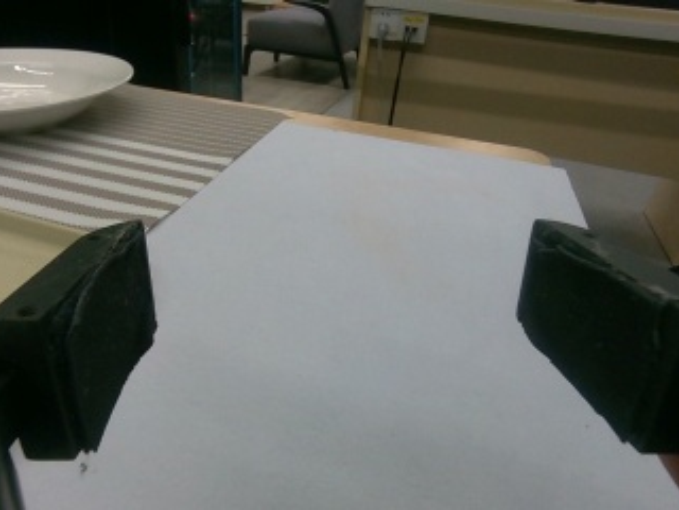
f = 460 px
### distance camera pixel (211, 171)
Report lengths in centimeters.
32.7

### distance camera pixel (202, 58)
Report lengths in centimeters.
165.0

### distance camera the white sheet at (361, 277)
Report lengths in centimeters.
23.8

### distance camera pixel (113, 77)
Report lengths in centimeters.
39.9

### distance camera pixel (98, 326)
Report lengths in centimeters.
7.4

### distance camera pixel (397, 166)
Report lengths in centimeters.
36.7

